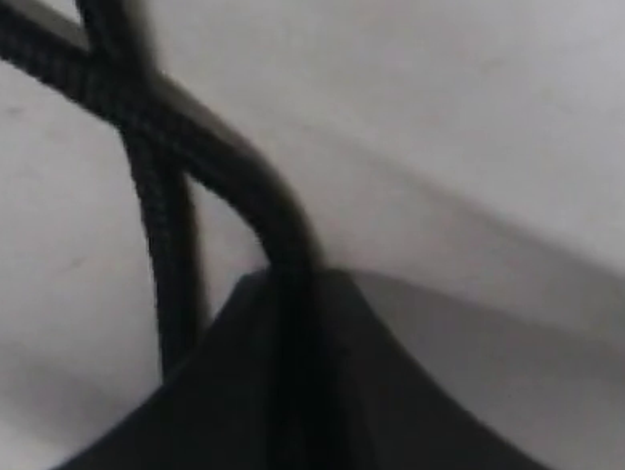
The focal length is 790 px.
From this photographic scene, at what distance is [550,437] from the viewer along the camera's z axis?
0.420 feet

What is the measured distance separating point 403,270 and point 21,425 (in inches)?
2.94

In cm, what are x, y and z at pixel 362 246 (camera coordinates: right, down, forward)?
(0.8, 0.2, 12.2)

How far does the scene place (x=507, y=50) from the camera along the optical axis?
0.358 ft

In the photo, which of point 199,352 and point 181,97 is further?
point 181,97

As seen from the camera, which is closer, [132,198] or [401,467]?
[401,467]

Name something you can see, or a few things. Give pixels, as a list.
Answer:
- strand (108, 90)

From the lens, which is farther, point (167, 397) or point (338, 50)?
point (338, 50)

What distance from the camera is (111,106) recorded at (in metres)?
0.111

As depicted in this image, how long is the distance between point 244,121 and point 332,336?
3.8cm

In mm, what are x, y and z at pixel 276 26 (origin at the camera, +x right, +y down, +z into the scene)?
(-5, -30, 112)

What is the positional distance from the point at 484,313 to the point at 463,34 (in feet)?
0.138

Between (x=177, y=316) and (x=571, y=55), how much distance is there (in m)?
0.071

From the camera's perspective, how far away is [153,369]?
135 millimetres

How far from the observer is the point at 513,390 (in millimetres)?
126

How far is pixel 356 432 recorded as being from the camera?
77mm

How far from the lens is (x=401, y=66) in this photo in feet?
0.367

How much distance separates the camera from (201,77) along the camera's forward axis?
0.116 m
